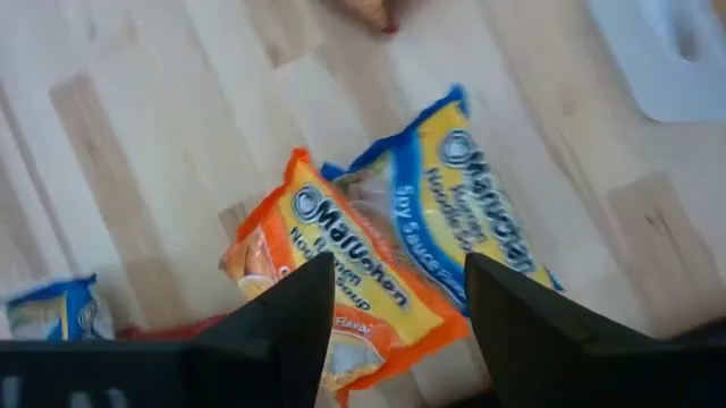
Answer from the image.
Q1. Point to a blue packet. If something is missing from the image, reply not visible.
A1. 465,237

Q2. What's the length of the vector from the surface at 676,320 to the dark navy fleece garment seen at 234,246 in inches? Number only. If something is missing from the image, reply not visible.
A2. not visible

